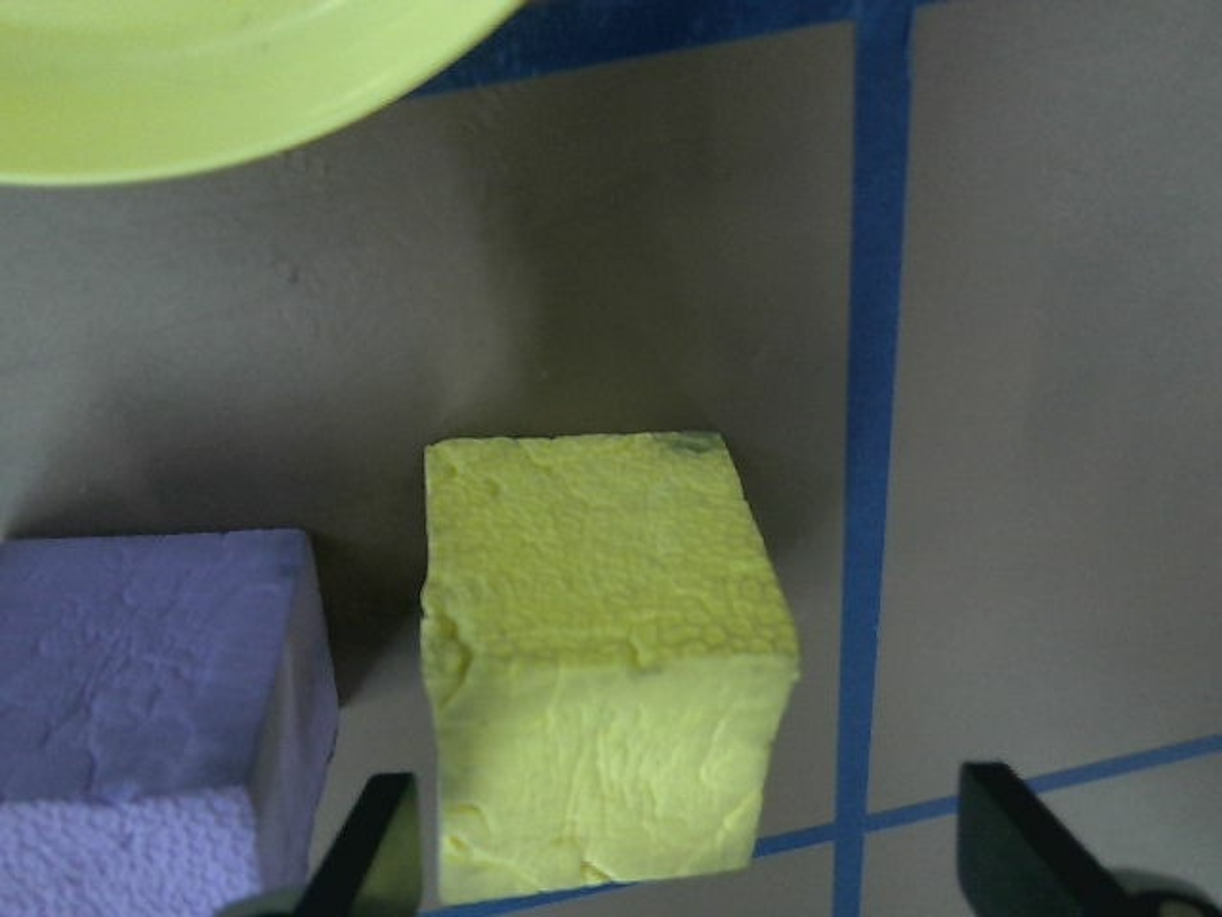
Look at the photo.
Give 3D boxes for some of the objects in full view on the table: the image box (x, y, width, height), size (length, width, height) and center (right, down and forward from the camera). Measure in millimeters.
yellow block: [422, 434, 376, 470], [59, 57, 61], [-5, 36, 170] mm

